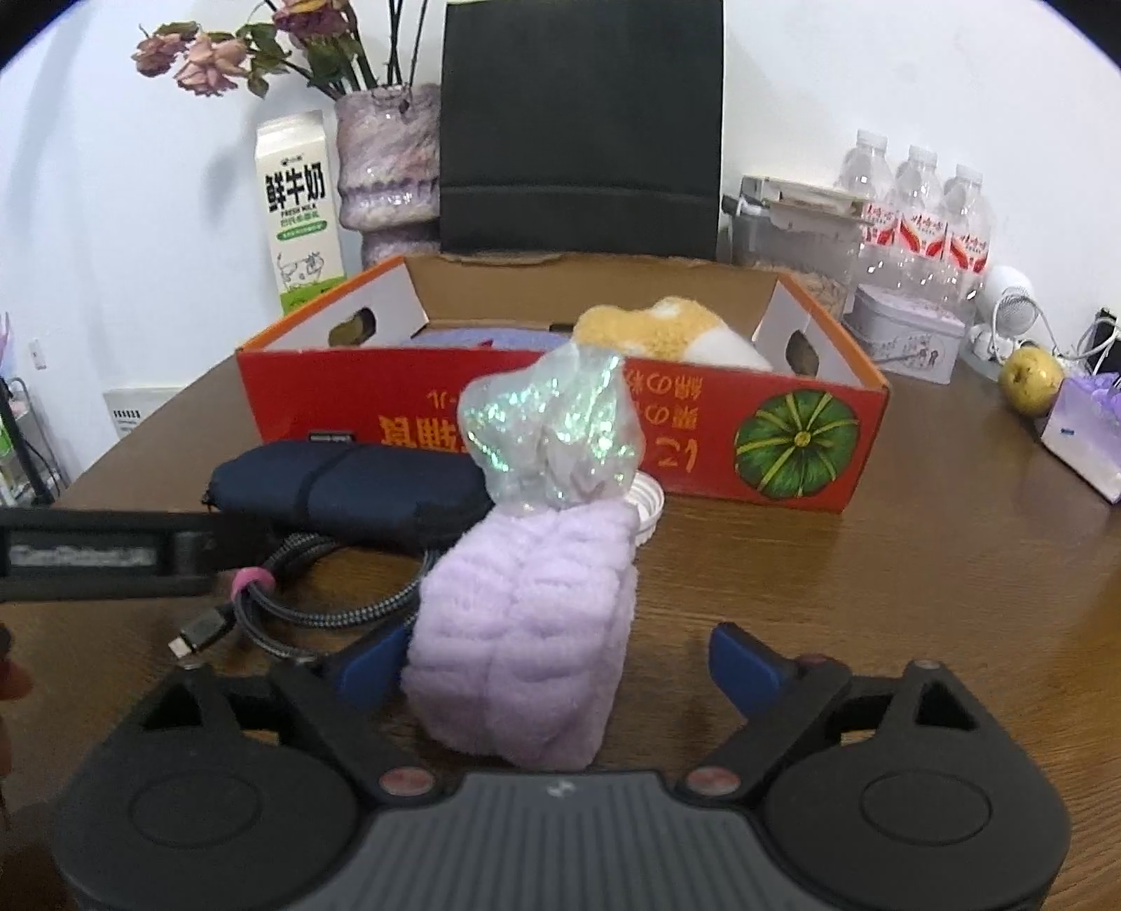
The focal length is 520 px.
**To land on the yellow-and-white plush, should the fluffy lilac cloth at 527,608 move up or down on screen?**
up

**Moving the yellow-and-white plush horizontally to reach the navy pouch: right or left?**
left

**What is the camera-frame offset (left/right, up/down, forward/back) of the navy pouch at 414,501 relative to the fluffy lilac cloth at 527,608? (in cm)**
left: 4.5 centimeters, up: 3.0 centimeters and forward: 4.3 centimeters

**Compared with 9.7 centimeters, is the fluffy lilac cloth at 527,608 wider?**
no

**Destination is the navy pouch. Moving the yellow-and-white plush there: closer to the camera or farther from the camera?**
closer

